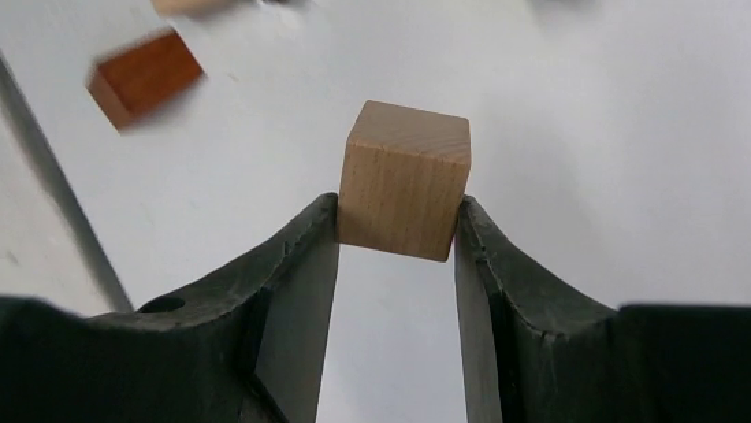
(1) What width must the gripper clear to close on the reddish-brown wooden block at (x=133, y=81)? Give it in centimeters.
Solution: Maybe 3.1 cm.
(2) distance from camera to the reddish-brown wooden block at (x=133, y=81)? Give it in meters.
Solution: I'd estimate 0.257 m.
